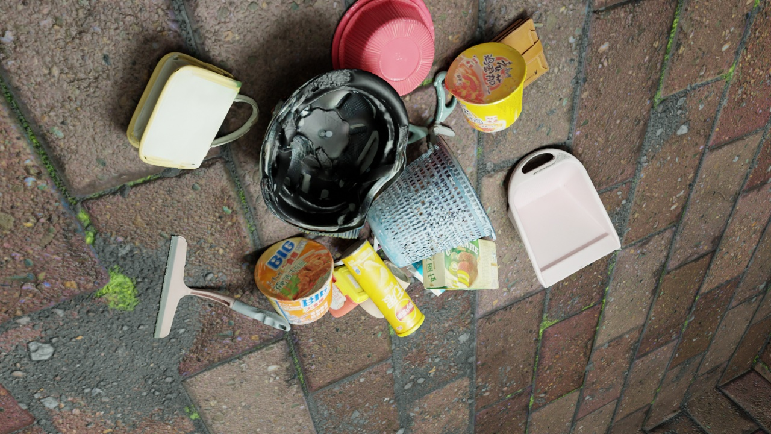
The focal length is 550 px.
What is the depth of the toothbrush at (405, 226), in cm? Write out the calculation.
Edge pixels: (370, 226), (434, 226)
True size across the line of sight ≈ 14.0 cm
Size in pixels = 434 − 370 = 64 px
Depth = focal length × true size / size in pixels = 550 × 14.0 / 64 = 120.3 cm
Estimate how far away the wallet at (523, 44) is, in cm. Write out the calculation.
Edge pixels: (509, 25), (543, 74)
True size across the line of sight ≈ 11.3 cm
Size in pixels = √((543 − 509)² + (74 − 25)²) = 60 px
Depth = focal length × true size / size in pixels = 550 × 11.3 / 60 = 103.6 cm
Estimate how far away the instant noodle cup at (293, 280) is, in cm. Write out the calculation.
Edge pixels: (293, 237), (293, 324)
True size across the line of sight ≈ 17.1 cm
Size in pixels = 324 − 237 = 87 px
Depth = focal length × true size / size in pixels = 550 × 17.1 / 87 = 108.1 cm
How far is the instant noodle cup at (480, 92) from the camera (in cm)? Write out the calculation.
Edge pixels: (486, 42), (486, 132)
True size across the line of sight ≈ 16.4 cm
Size in pixels = 132 − 42 = 90 px
Depth = focal length × true size / size in pixels = 550 × 16.4 / 90 = 100.2 cm
